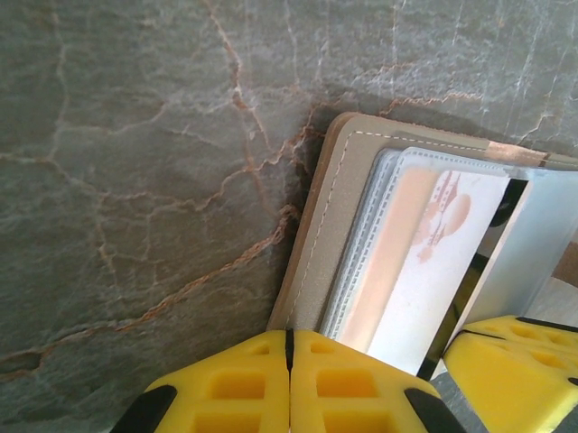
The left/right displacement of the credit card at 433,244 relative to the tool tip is 4.1 centimetres to the right.
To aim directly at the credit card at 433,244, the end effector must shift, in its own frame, up.
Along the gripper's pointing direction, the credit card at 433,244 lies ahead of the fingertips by 1.9 centimetres.
